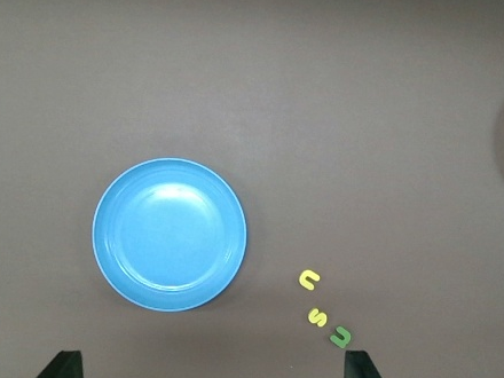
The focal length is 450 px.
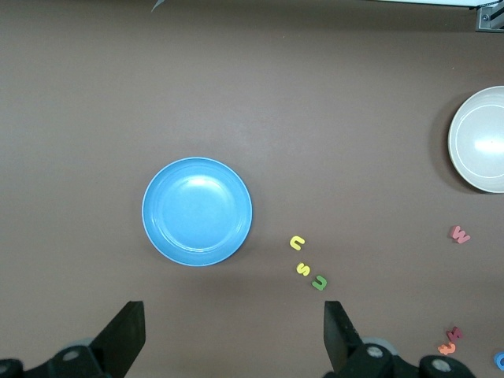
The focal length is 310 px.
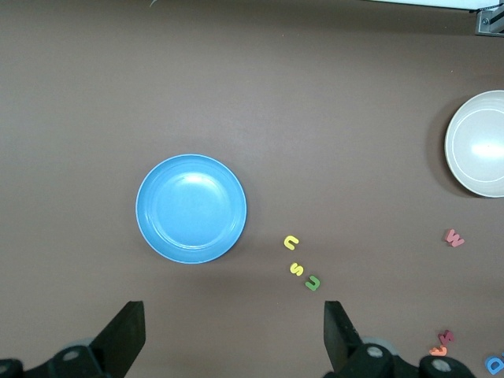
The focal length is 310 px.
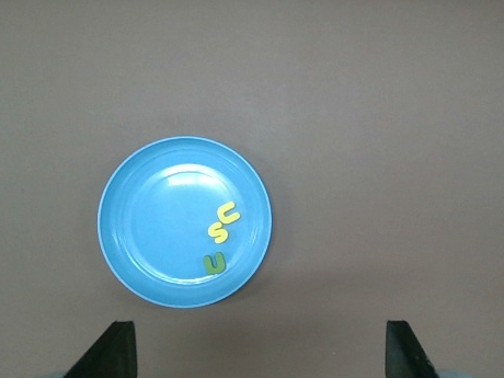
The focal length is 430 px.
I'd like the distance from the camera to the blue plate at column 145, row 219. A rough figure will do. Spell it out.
fifty-two centimetres
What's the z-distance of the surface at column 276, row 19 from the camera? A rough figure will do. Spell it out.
fifty-two centimetres
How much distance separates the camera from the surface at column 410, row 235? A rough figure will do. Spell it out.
fifty-two centimetres
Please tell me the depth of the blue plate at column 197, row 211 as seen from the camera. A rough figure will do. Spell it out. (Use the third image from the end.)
fifty-seven centimetres
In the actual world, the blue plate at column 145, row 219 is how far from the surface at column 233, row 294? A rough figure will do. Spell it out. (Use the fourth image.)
fourteen centimetres
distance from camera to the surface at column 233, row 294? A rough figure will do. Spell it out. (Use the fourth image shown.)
fifty-three centimetres
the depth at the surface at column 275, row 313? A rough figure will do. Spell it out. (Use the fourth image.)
fifty-three centimetres
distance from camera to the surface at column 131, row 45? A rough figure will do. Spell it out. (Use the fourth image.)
fifty-three centimetres
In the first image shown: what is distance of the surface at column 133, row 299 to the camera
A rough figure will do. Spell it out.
fifty-seven centimetres
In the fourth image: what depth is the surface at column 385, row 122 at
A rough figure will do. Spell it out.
fifty-two centimetres
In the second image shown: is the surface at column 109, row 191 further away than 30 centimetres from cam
yes
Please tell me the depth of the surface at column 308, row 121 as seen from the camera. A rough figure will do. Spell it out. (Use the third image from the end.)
fifty-seven centimetres
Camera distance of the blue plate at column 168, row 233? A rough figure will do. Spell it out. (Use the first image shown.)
fifty-nine centimetres
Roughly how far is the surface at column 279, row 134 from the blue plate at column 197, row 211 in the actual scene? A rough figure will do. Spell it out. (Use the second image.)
twenty-one centimetres
